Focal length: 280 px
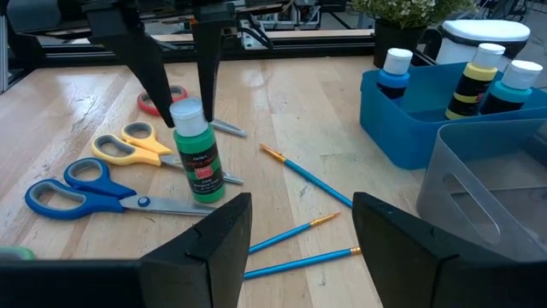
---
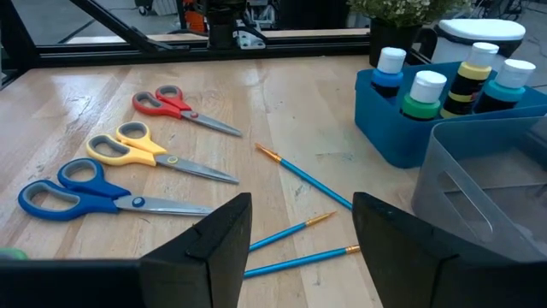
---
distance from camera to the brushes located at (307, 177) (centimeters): 29
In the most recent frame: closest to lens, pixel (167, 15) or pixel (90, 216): pixel (90, 216)
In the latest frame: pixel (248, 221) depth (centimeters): 9
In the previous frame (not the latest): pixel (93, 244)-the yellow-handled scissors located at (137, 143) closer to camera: pixel (93, 244)
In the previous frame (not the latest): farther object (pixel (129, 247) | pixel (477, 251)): pixel (129, 247)
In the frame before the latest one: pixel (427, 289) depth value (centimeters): 6
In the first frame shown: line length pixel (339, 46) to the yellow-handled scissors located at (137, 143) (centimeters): 43
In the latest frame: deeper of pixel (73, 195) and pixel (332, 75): pixel (332, 75)
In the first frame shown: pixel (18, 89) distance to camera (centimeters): 45
